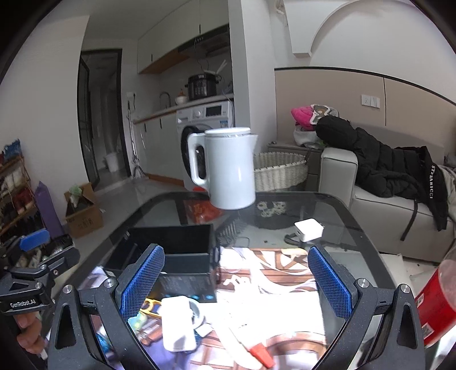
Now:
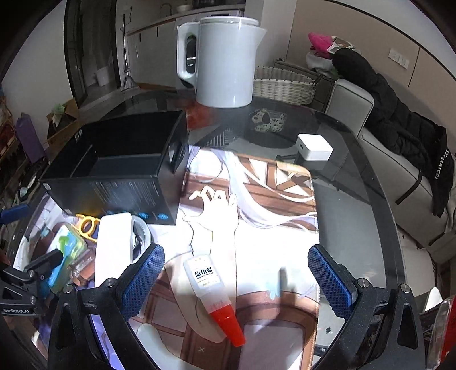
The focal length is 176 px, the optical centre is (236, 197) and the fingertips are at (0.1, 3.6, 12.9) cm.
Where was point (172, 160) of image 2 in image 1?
[212, 261]
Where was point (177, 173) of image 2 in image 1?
[215, 269]
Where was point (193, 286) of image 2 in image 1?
[236, 336]
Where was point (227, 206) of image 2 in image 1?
[251, 286]
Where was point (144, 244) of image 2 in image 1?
[198, 316]
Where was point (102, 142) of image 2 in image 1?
[143, 242]
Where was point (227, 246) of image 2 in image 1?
[255, 310]
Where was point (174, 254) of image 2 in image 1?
[219, 320]
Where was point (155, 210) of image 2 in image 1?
[204, 293]
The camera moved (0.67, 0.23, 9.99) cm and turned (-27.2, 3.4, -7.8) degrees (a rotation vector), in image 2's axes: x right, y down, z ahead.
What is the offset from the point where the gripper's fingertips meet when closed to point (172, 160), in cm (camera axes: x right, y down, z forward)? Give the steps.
In image 1: (212, 261)
Lens distortion: too large to triangulate
Estimated depth ~ 15.5 cm
Right of the camera ~ -6.0 cm
Down from the camera ~ -3.4 cm
Offset = (right, down, depth) - fingertips = (-6.0, -3.4, 15.5) - (0.1, 3.6, 12.9) = (-6.1, -7.0, 2.6) cm
Between the fingers? no
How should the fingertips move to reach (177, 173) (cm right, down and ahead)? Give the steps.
In image 1: (215, 269)
Lens distortion: small
Without the rotation = (215, 269) rotated by (27.2, -3.4, 7.8) degrees = (202, 178)
Shift in x = 202 - 177 = 25 px
Pixels from centre = 202 - 236 = -34 px
Depth = (focal length * move right - pixels from centre * move ahead) / shift = (176 * 0.67 - (-34) * 9.99) / 25 = (117.92 - (-339.66)) / 25 = 457.58 / 25 = 18.3 cm
Right of the camera ~ -6.4 cm
Down from the camera ~ -2.7 cm
Offset = (right, down, depth) - fingertips = (-6.4, -2.7, 18.3) - (0.1, 3.6, 12.9) = (-6.5, -6.3, 5.4) cm
Between the fingers? no
